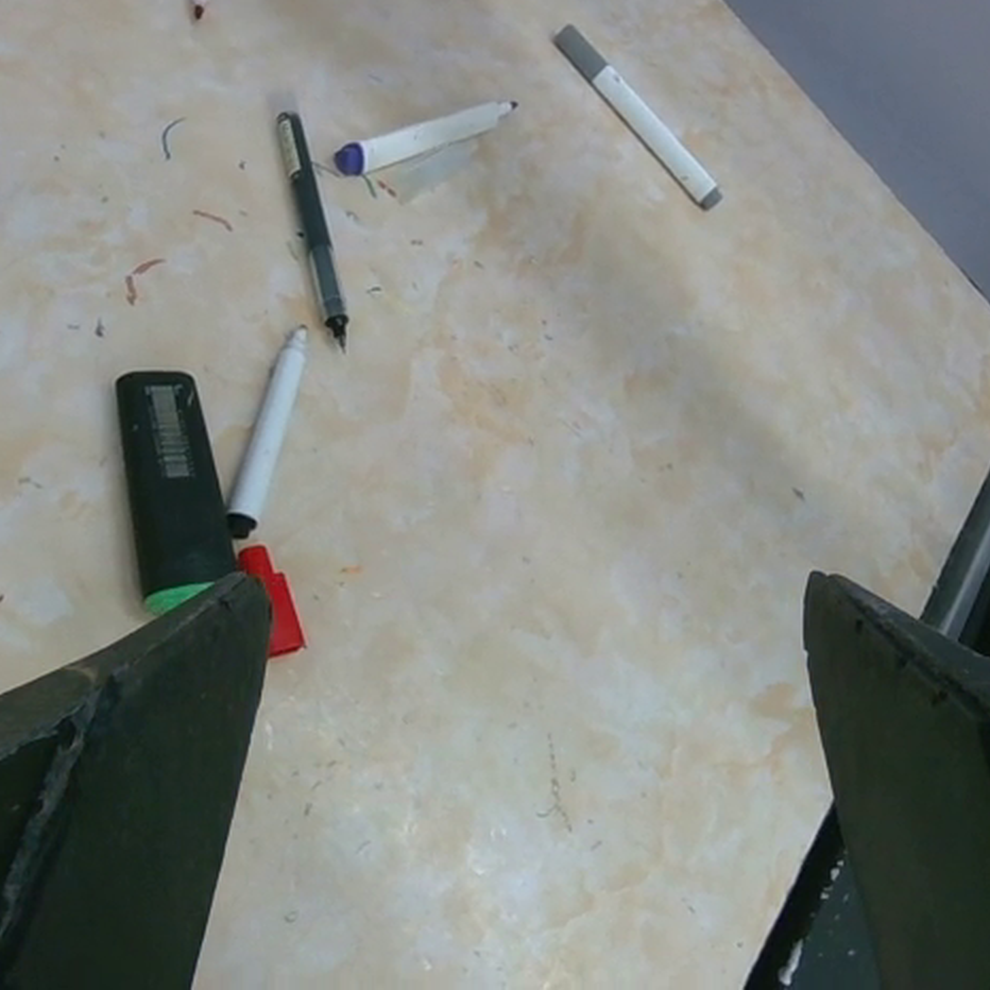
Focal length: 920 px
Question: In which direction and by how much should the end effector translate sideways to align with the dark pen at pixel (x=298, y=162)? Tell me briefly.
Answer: Roughly 93 mm left for the dark pen at pixel (x=298, y=162).

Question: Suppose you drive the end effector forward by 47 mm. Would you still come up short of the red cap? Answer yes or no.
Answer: yes

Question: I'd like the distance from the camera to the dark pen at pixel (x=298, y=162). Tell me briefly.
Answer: 357 mm from the camera.

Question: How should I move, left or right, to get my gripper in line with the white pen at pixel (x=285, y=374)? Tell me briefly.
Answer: Looks like left.

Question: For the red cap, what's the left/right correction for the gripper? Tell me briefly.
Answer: Estimate: 73 mm left.

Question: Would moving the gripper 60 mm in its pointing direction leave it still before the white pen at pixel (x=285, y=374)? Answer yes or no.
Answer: yes

